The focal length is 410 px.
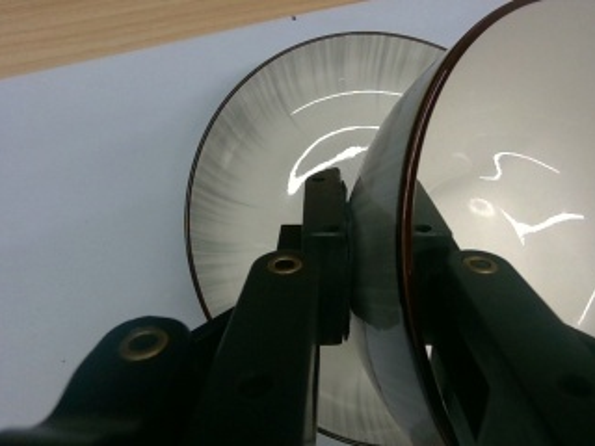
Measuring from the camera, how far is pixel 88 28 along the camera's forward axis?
22.1 cm

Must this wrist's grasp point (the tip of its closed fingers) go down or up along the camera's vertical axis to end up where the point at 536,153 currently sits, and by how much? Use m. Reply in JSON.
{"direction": "up", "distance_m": 0.020}

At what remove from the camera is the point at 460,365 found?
2.46 inches

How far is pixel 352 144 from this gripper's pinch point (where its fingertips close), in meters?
0.10

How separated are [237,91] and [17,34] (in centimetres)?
13.0

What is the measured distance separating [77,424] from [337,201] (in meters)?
0.06

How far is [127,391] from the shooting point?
0.05 meters

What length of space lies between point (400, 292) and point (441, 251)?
0.01 m

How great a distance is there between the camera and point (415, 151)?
0.08 metres

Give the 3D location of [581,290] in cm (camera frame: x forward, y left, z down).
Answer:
(14.2, -10.7, 2.6)

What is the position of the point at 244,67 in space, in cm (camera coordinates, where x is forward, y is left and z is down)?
(21.0, 2.7, -8.0)

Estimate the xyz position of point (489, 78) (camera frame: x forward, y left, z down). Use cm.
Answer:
(11.4, -5.7, -4.2)

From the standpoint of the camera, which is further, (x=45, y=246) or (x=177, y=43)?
(x=177, y=43)

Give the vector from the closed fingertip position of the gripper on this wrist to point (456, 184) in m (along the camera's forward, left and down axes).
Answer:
(0.036, -0.044, -0.009)

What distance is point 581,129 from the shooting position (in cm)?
12.6

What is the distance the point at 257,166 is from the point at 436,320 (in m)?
0.13

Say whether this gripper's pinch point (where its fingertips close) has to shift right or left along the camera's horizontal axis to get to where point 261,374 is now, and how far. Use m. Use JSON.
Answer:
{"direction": "left", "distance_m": 0.018}

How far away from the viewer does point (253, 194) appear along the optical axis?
183 mm

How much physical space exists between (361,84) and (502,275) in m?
0.15

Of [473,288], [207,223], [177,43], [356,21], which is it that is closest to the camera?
[473,288]

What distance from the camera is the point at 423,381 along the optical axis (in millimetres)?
68

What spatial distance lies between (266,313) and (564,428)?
4.1cm

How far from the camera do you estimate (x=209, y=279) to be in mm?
154

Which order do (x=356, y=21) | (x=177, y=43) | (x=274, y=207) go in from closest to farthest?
(x=274, y=207)
(x=177, y=43)
(x=356, y=21)

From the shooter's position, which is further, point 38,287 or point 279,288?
point 38,287

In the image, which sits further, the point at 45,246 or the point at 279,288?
the point at 45,246

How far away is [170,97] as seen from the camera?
0.20 metres
